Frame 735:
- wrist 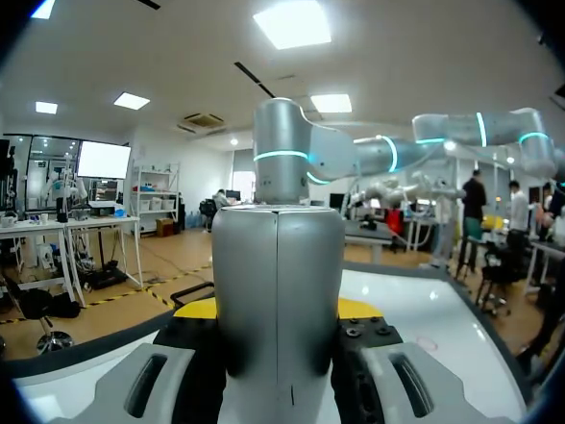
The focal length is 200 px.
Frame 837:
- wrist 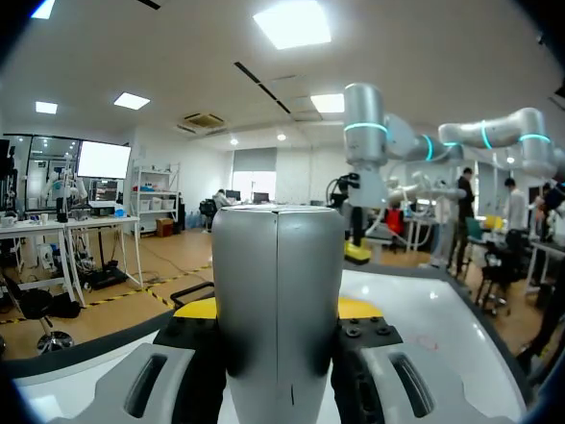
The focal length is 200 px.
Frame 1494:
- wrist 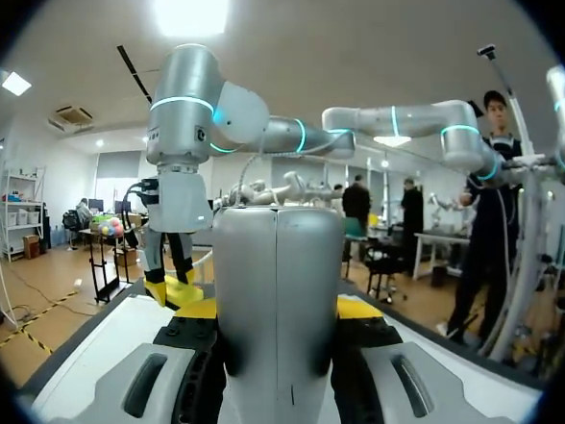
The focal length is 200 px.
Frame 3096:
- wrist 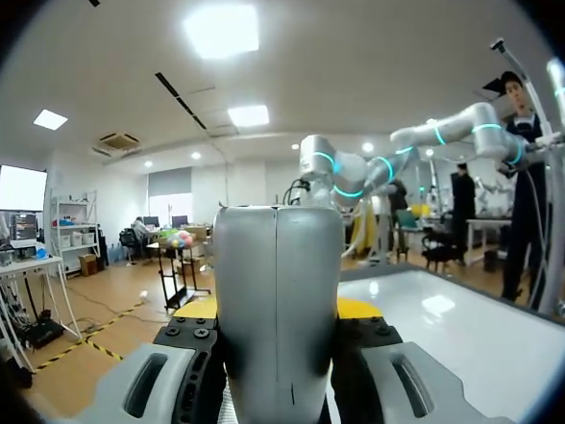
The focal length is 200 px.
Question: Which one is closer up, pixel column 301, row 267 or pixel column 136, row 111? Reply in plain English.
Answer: Between pixel column 301, row 267 and pixel column 136, row 111, the lens is nearest to pixel column 301, row 267.

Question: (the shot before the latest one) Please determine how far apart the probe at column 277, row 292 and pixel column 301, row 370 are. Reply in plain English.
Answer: Between the probe at column 277, row 292 and pixel column 301, row 370, the distance is 0.04 m.

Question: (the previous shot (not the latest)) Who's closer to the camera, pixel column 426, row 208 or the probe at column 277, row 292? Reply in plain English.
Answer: Of pixel column 426, row 208 and the probe at column 277, row 292, the lower depth value goes to the probe at column 277, row 292.

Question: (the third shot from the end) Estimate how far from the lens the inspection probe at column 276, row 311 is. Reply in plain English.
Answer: The estimated depth of the inspection probe at column 276, row 311 from the camera is 0.06 m.

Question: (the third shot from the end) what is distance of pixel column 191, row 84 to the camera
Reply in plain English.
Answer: The z-distance from the camera to pixel column 191, row 84 is 2.36 m.

